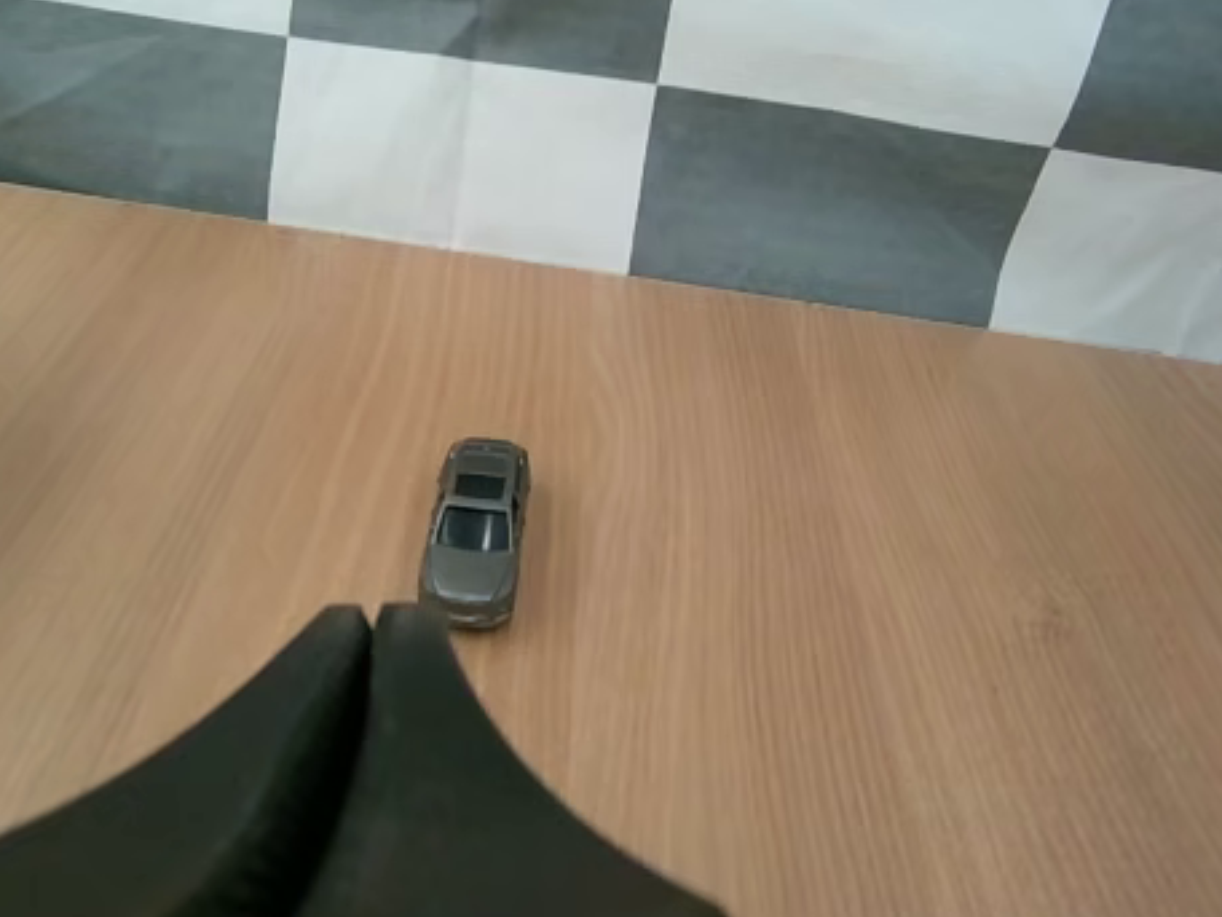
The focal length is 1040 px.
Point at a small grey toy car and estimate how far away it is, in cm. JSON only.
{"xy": [470, 575], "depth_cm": 27.6}
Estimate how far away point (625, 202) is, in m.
0.444
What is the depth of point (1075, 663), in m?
0.295
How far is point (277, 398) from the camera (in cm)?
35.3
